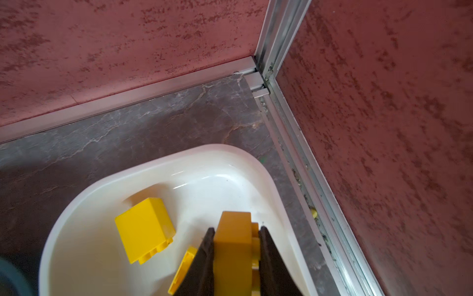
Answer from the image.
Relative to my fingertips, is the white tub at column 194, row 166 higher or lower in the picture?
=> The white tub at column 194, row 166 is higher in the picture.
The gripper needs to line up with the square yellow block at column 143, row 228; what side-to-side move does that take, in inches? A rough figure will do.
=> For the square yellow block at column 143, row 228: 3 inches left.
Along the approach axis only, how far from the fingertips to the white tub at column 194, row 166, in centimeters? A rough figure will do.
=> 7 centimeters or so.
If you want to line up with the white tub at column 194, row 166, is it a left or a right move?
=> The answer is left.
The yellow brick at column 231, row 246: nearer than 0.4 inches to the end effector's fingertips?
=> no
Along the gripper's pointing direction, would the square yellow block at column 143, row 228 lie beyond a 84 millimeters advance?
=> no
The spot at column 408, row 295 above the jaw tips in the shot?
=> No.
